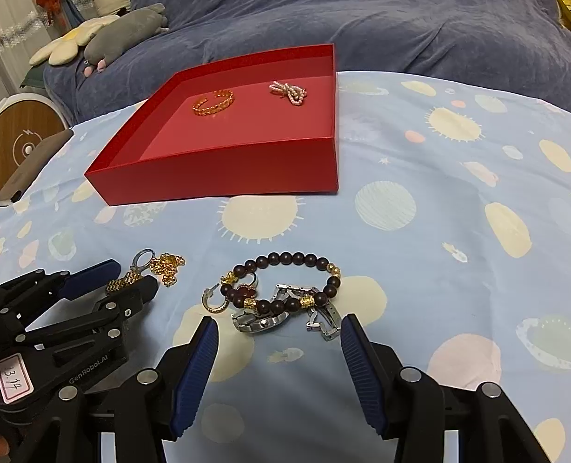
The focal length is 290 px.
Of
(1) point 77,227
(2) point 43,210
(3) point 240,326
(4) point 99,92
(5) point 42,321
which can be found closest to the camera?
(3) point 240,326

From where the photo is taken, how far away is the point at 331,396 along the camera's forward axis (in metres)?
0.128

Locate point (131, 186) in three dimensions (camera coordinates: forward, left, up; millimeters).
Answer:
(237, 143, 43)

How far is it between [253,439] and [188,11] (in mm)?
1537

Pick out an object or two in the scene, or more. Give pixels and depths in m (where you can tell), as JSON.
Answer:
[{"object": "silver watch", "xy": [262, 322], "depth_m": 0.148}, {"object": "grey plush animal", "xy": [124, 35], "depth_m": 0.871}, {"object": "round wood-faced white-rimmed disc", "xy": [17, 144]}, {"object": "cream flower-shaped cushion", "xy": [66, 44]}]

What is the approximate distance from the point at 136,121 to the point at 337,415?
14.16 inches

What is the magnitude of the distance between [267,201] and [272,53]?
0.813 ft

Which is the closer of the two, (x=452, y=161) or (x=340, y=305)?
(x=340, y=305)

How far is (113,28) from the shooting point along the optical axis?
83.8 centimetres

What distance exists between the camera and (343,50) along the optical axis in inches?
26.01

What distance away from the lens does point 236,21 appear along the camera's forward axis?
81.0 cm

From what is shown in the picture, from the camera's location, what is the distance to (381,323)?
5.89 inches

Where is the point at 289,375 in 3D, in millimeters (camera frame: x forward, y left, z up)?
(139, -3, -77)

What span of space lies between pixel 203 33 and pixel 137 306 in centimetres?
100.9

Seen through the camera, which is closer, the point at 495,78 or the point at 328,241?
the point at 328,241

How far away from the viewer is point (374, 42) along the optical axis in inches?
24.61

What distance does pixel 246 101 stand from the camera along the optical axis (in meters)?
0.345

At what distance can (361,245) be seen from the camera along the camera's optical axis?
0.606 ft
